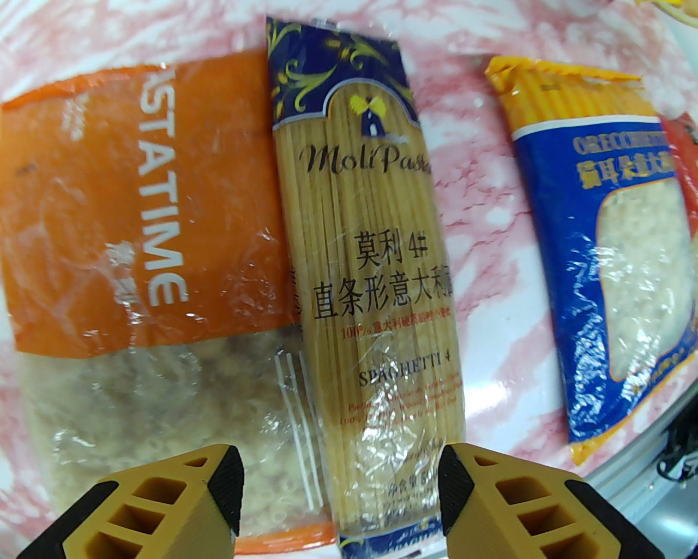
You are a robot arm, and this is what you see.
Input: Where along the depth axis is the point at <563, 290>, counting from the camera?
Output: About 18.5 centimeters.
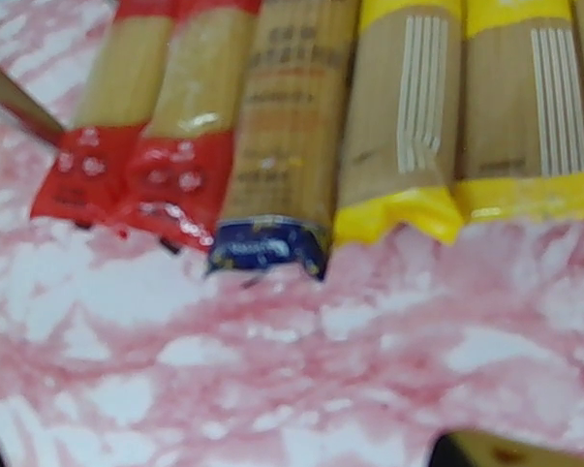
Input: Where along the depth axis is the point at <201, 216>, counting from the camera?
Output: About 40.3 centimeters.
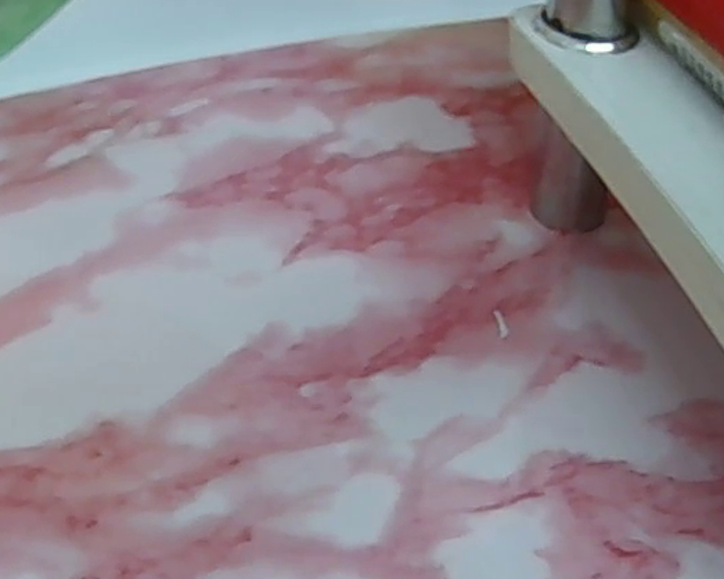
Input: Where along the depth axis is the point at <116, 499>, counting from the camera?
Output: About 21.9 centimeters.
